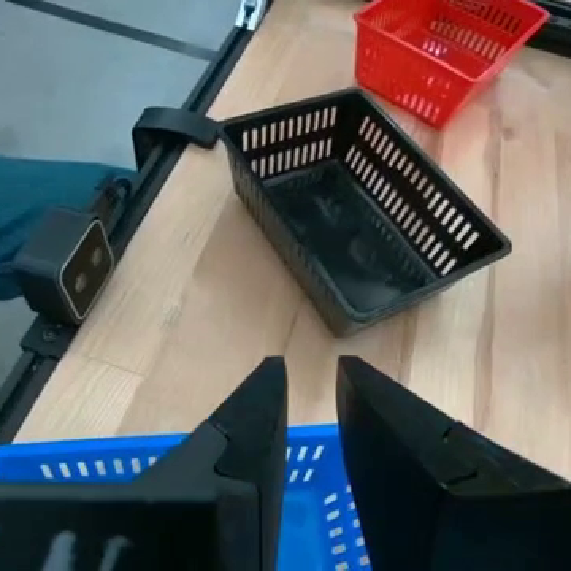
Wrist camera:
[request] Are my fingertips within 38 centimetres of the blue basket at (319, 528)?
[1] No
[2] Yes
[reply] 2
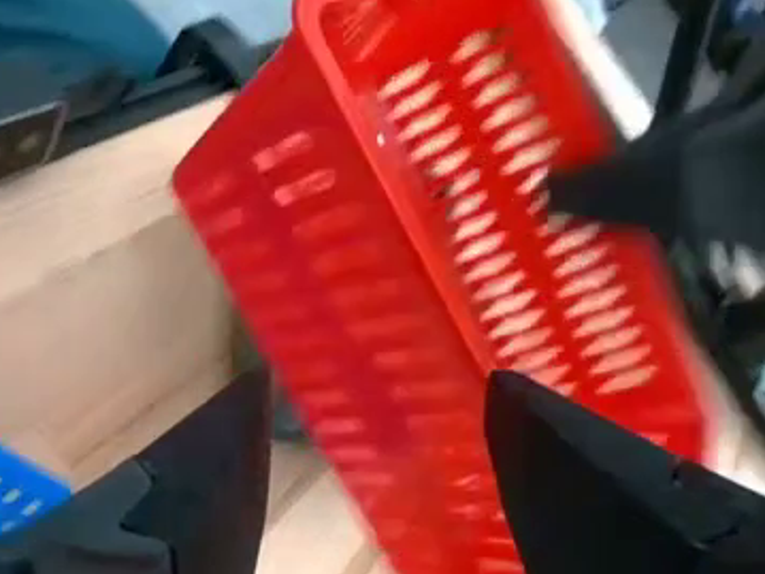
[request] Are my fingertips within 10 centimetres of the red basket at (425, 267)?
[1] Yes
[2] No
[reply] 1
